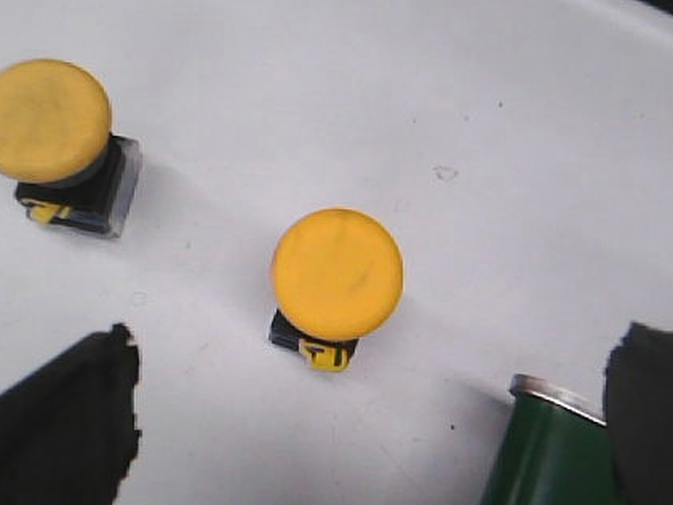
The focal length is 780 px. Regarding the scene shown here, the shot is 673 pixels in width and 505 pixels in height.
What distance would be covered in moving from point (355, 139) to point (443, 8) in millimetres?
74

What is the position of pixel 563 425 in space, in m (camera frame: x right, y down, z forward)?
(0.064, 0.048, 0.221)

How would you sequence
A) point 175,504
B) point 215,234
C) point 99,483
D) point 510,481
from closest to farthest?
point 99,483 → point 510,481 → point 175,504 → point 215,234

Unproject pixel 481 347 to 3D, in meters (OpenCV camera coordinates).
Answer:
(0.055, 0.036, 0.295)

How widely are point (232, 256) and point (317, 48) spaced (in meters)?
0.10

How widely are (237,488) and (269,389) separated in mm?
34

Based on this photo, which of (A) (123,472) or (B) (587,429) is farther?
(B) (587,429)

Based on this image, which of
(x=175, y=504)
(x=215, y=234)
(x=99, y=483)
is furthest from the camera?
(x=215, y=234)

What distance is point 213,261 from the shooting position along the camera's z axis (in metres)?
0.30

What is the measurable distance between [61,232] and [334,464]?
13.0 cm

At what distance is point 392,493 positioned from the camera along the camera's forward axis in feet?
0.91

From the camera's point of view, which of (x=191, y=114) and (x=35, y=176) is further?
(x=191, y=114)

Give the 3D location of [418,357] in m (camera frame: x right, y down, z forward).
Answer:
(0.030, 0.039, 0.292)

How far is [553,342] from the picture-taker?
297 mm

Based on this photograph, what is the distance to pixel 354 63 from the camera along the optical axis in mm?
323

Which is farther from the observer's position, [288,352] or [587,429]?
[288,352]

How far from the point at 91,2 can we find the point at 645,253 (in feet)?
0.81

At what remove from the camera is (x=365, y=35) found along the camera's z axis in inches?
12.84

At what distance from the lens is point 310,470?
279mm

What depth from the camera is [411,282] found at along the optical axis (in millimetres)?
300

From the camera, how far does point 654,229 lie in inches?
12.36

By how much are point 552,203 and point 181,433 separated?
16.6cm

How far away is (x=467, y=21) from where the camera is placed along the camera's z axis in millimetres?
332
